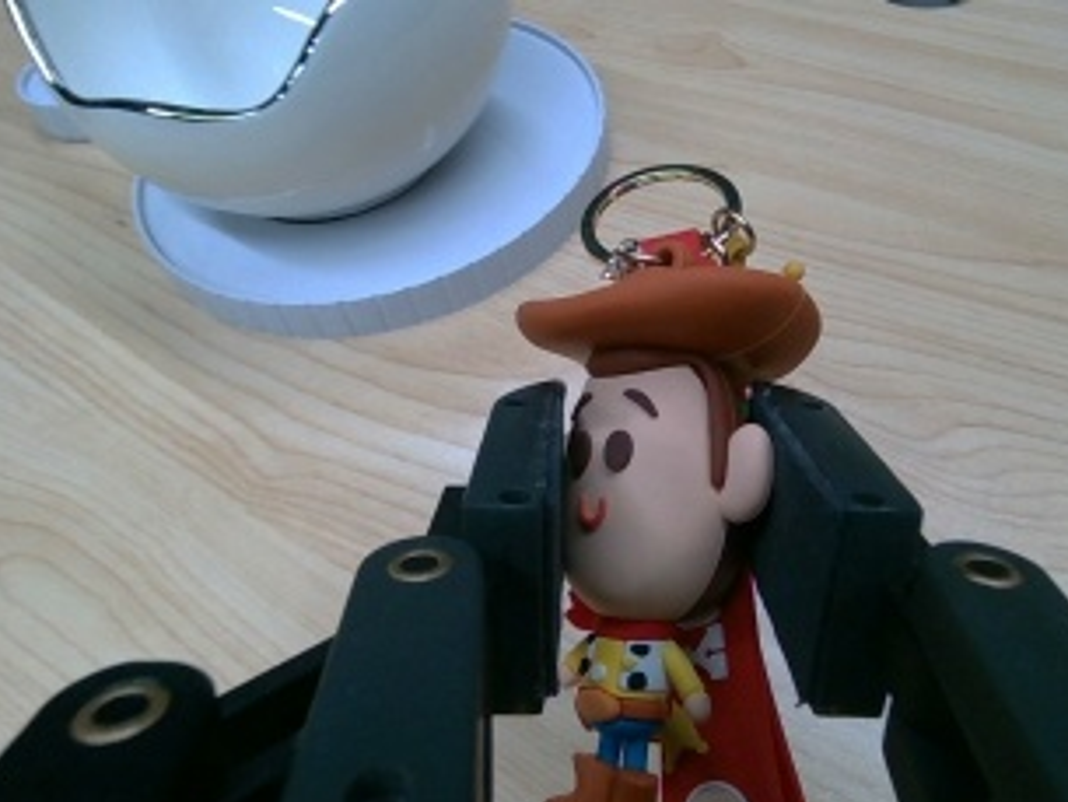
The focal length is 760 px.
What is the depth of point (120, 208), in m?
0.28
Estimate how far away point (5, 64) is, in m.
0.35
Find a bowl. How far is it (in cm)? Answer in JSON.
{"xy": [281, 106], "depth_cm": 18.3}
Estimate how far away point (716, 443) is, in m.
0.09
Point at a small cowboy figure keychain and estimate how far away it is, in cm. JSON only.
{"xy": [695, 323], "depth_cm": 9.2}
